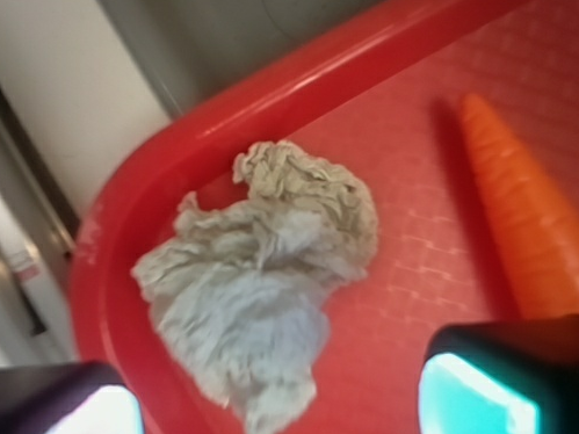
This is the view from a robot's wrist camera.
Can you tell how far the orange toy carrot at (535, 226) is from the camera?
~10.2 cm

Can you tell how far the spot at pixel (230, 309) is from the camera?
~8.7 cm

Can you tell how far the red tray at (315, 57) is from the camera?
~10.5 cm

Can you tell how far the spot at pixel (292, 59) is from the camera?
~10.5 cm

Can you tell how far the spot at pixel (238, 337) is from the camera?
~8.7 cm

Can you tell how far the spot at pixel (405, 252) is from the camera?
~12.2 cm

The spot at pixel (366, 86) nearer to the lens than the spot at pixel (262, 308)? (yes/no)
No

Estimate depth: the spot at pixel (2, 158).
~11.8 cm

